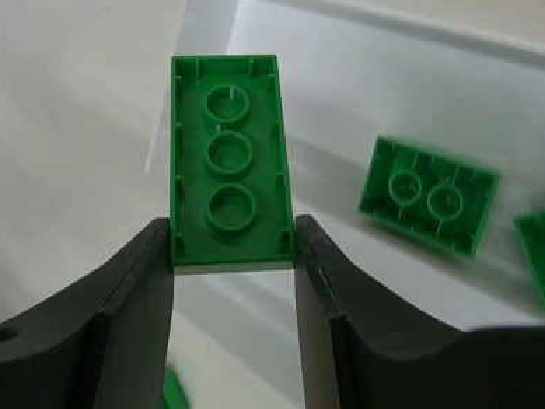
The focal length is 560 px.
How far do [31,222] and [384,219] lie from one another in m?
0.312

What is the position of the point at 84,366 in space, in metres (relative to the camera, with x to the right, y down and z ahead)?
(-0.023, 0.020, 0.069)

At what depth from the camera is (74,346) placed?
6.8 cm

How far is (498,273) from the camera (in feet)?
0.697

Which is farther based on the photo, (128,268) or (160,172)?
(160,172)

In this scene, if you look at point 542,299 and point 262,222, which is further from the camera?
point 542,299

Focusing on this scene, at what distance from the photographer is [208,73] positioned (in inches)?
6.43

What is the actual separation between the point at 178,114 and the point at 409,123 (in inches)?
4.33

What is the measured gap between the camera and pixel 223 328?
309mm

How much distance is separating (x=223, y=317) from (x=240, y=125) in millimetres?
176

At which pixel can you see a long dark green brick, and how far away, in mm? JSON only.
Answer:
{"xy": [227, 181], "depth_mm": 147}

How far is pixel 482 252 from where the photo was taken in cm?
21.5

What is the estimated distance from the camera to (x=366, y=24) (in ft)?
0.766

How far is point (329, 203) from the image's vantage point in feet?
0.836

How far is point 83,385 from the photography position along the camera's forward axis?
6.9 cm

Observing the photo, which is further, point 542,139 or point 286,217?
point 542,139

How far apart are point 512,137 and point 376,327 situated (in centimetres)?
15.2

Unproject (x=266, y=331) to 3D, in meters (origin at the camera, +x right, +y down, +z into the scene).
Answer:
(-0.003, 0.064, 0.289)
